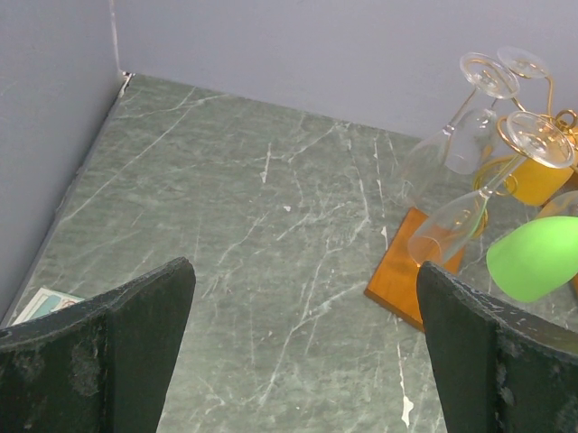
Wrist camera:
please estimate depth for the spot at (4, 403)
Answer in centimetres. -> around 6.4 centimetres
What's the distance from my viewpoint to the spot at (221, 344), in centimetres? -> around 51.6 centimetres
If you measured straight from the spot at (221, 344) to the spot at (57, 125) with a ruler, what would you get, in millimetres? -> around 384 millimetres
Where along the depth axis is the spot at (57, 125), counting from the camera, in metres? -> around 0.574 metres
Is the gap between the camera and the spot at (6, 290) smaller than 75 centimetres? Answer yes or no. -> yes
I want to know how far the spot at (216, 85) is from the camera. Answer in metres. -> around 0.810 metres
